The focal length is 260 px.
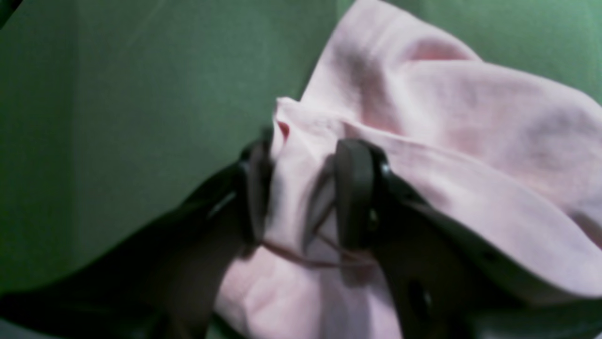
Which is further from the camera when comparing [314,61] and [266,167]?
[314,61]

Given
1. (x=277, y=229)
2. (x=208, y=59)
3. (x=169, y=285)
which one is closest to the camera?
(x=169, y=285)

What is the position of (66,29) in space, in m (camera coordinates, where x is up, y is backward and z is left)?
(0.080, -0.141, 0.135)

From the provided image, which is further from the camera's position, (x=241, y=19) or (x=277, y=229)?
(x=241, y=19)

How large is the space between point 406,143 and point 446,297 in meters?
0.072

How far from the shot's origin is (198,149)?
0.419 feet

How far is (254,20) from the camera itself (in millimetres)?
145

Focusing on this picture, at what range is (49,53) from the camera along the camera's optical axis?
0.453ft

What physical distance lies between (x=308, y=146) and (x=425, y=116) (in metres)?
0.059

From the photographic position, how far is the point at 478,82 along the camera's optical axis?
4.80 inches

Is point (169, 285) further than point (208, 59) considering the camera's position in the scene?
No

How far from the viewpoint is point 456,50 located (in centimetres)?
12.8

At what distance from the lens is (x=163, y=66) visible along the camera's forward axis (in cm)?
13.7

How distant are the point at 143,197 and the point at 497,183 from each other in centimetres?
16.6

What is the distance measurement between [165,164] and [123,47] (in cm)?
7.3

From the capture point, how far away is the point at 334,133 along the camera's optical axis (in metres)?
0.121

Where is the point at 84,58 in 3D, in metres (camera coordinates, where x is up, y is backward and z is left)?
(0.062, -0.137, 0.121)

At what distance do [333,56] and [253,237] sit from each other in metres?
0.095

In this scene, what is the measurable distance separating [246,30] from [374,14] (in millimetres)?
70

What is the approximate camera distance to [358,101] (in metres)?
0.126

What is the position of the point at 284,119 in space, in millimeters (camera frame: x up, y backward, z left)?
(25, -121, 10)

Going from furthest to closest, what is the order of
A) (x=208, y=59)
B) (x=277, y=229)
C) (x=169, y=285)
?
(x=208, y=59) > (x=277, y=229) > (x=169, y=285)

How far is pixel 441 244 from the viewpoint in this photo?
6.3cm
